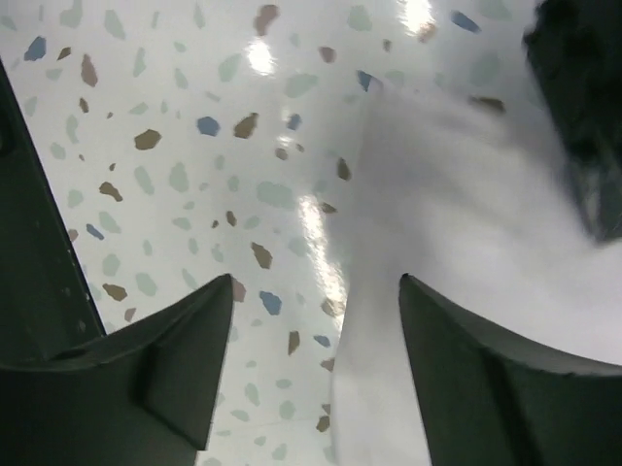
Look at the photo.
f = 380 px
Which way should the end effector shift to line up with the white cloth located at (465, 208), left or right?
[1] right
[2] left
1
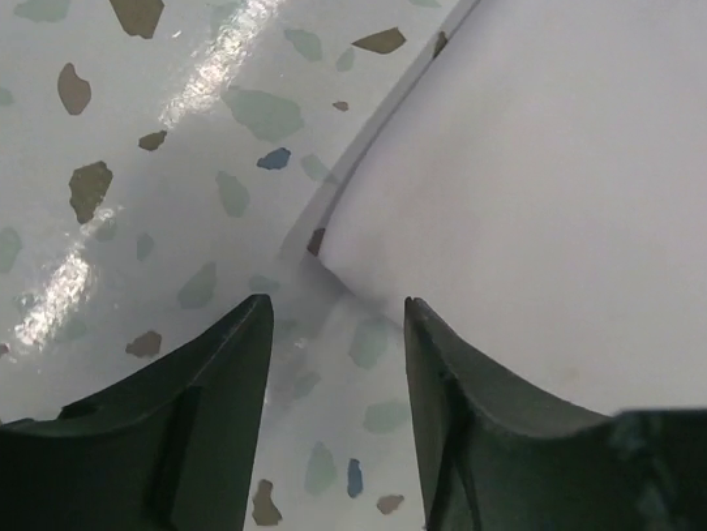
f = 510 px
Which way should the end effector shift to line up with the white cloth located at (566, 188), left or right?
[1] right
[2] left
1
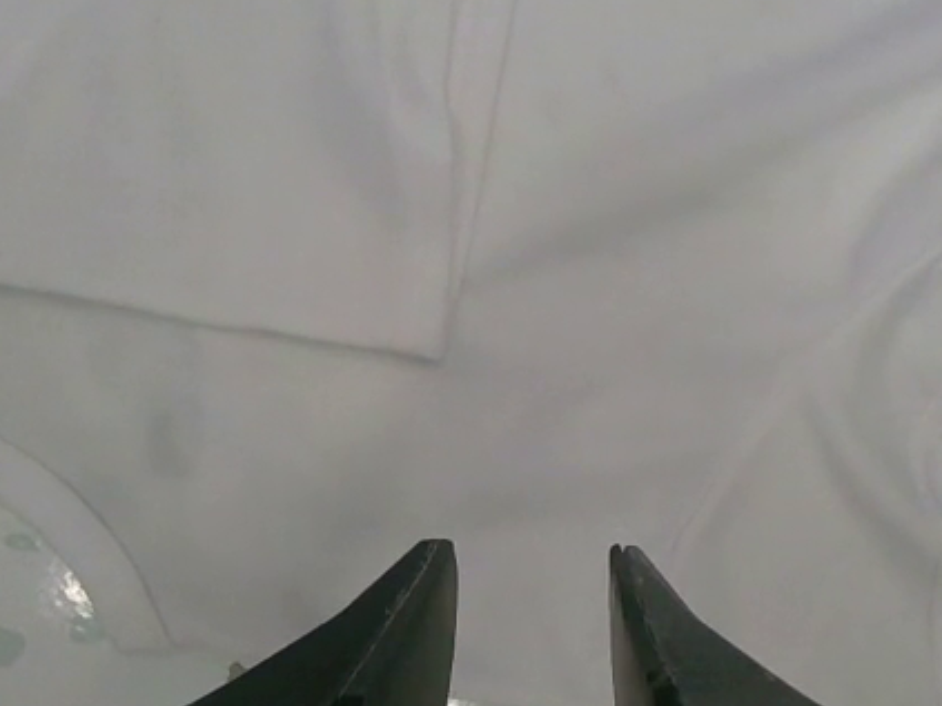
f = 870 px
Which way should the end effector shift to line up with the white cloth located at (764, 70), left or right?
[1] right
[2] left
1
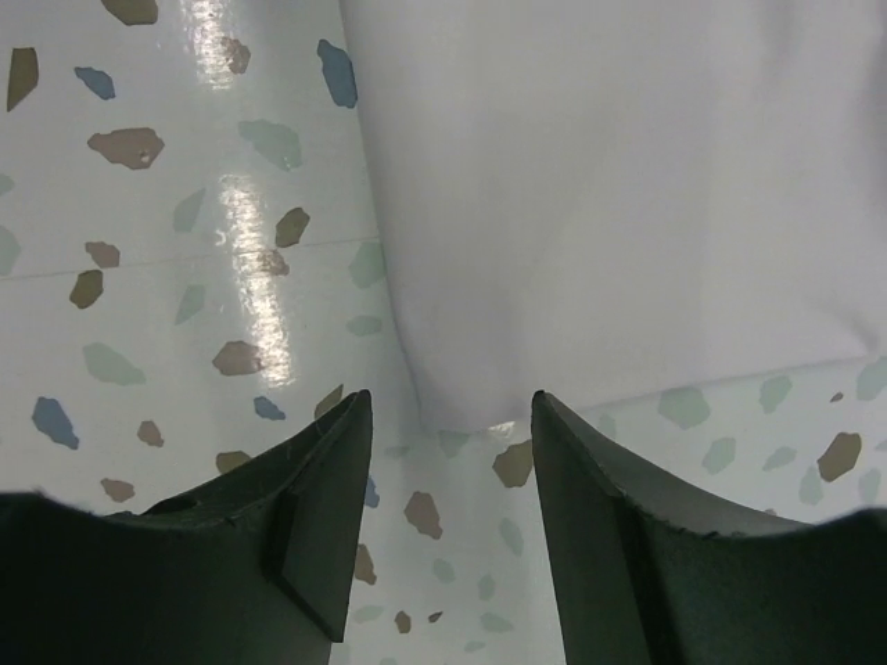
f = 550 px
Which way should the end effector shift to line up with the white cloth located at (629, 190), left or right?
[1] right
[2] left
1
